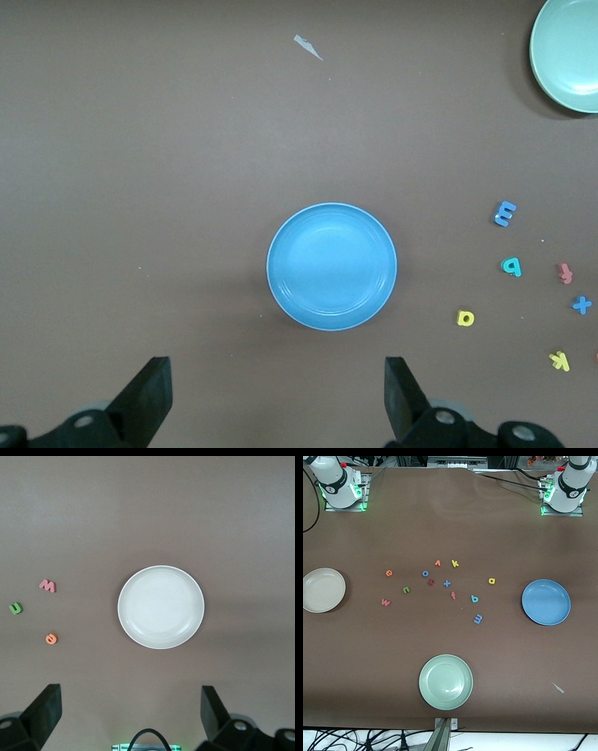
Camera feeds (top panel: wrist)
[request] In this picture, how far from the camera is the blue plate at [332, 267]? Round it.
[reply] 22in
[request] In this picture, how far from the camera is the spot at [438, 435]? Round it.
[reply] 4in
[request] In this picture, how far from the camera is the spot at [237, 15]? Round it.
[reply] 21in
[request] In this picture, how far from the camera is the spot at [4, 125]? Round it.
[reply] 22in
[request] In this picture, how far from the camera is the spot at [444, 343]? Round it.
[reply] 23in
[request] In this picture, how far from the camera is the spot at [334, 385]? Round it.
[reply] 23in
